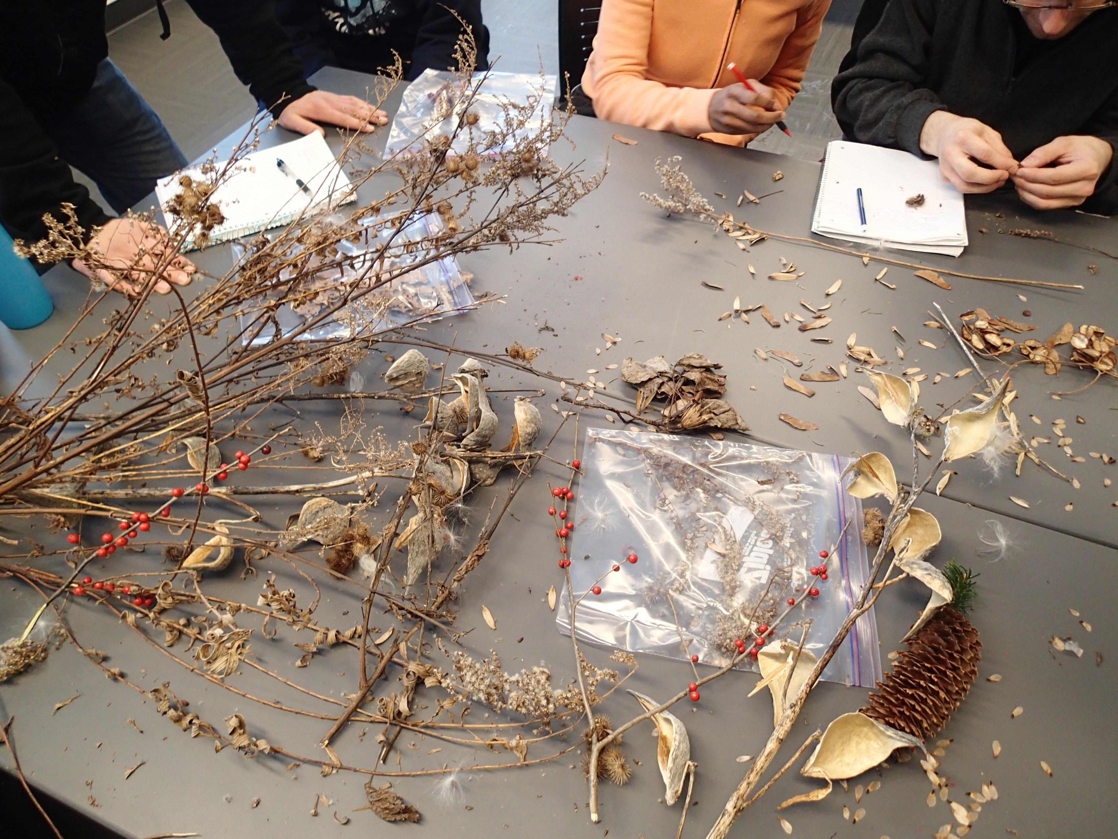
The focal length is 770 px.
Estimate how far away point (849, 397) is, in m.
0.81
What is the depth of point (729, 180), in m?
1.02
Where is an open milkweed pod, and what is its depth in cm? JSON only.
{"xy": [854, 747], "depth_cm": 57.7}
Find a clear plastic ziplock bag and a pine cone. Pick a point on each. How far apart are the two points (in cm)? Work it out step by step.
Clear plastic ziplock bag: pixel (714, 549), depth ≈ 70.8 cm
Pine cone: pixel (929, 677), depth ≈ 61.1 cm
Difference across the image ≈ 17.3 cm
Depth difference = 70.8 − 61.1 = 9.7 cm
Straight-line distance = √(difference across the image² + depth difference²) = √(17.3² + 9.7²) = 19.8 cm
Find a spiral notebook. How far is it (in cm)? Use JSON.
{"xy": [270, 187], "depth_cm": 99.6}
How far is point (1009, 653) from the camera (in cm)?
65.4
